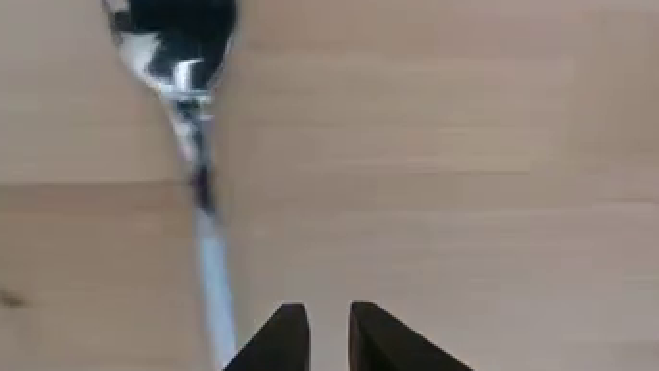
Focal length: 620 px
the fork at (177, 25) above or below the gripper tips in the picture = above
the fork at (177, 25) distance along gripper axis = 4.4 centimetres
